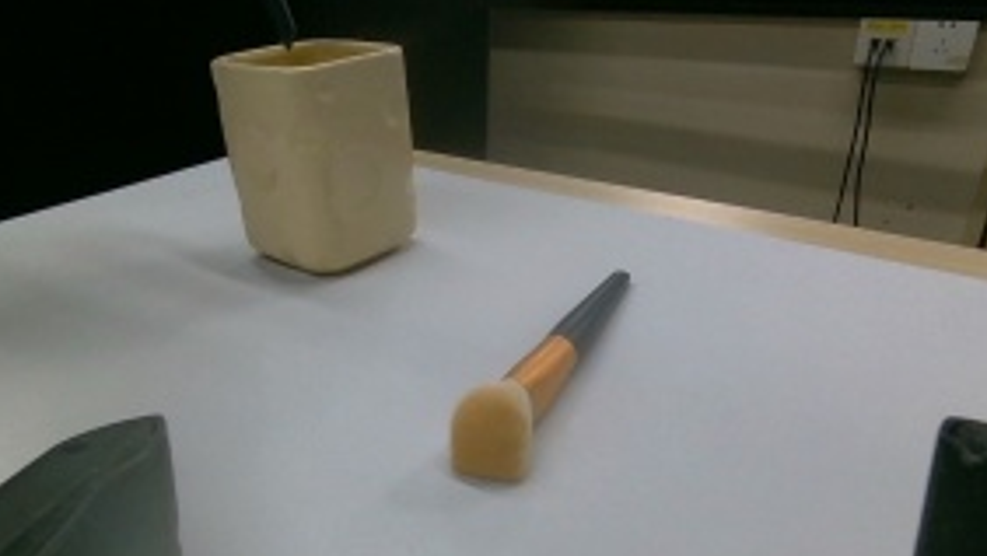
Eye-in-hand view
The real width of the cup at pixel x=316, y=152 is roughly 9.8 cm.
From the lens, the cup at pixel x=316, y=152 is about 37.5 cm away.
